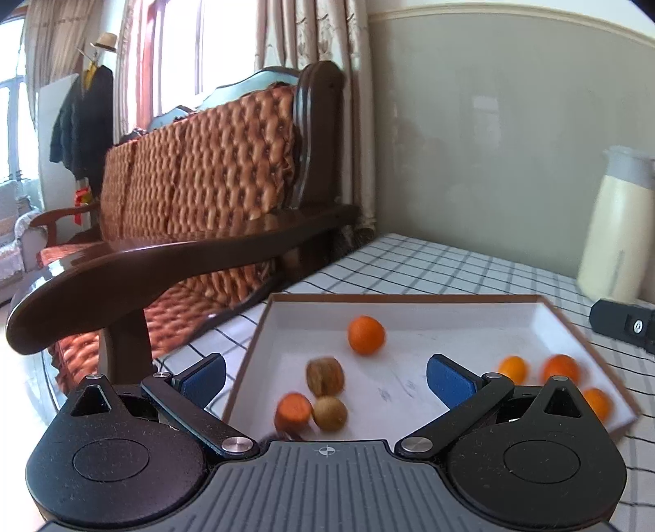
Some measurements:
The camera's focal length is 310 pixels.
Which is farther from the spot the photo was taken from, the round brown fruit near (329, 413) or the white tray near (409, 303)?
the white tray
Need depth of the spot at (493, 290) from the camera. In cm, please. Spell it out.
forty-three centimetres
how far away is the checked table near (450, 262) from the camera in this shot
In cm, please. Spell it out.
fifty-three centimetres
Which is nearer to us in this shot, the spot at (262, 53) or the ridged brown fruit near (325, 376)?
the ridged brown fruit near (325, 376)
